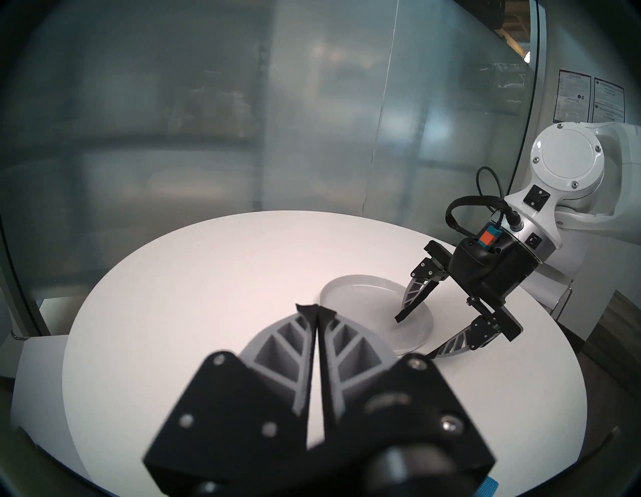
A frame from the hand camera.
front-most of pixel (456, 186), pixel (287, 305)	pixel (287, 305)
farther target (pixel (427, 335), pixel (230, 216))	pixel (230, 216)
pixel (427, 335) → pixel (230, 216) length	0.607 meters
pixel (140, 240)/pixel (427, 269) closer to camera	pixel (427, 269)
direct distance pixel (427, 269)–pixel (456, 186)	1.280 meters
